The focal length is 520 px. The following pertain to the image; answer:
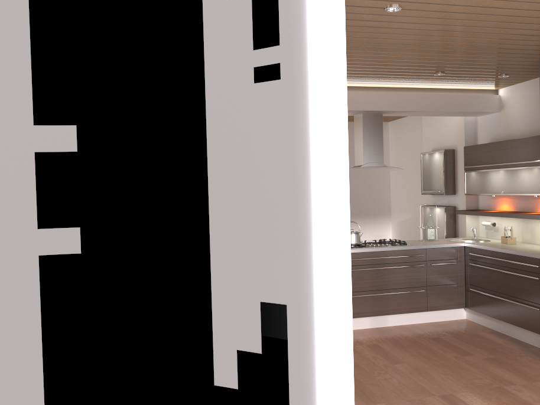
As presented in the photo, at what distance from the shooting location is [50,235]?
184cm

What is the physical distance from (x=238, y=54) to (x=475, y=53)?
10.5 ft

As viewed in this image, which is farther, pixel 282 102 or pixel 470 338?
pixel 470 338

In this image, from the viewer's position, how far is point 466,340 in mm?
5278

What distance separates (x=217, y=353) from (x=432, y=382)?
9.21 feet

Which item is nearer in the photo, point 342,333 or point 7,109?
point 7,109

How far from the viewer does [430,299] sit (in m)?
5.92

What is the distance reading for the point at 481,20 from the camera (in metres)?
3.57

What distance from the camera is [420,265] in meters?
5.85

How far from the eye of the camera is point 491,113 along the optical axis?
6.30m

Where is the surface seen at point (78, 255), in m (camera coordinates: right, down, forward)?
(-0.67, 0.19, 1.86)

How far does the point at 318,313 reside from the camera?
207 centimetres

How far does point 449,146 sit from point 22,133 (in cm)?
612

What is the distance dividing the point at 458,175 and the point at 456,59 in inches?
96.2

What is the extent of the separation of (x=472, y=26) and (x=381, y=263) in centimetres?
284

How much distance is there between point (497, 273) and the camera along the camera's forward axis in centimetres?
544

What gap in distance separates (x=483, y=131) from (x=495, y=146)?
2.48ft

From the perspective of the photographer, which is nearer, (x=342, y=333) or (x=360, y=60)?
(x=342, y=333)

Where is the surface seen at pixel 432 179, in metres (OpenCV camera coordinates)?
(2.22, -0.31, 7.13)

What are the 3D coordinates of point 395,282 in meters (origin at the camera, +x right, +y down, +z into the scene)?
(1.40, 0.89, 5.81)

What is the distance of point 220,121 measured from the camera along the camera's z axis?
1.97m

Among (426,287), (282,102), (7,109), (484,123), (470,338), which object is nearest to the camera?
(7,109)

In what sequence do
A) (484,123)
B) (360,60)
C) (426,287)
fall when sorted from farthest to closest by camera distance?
(484,123), (426,287), (360,60)
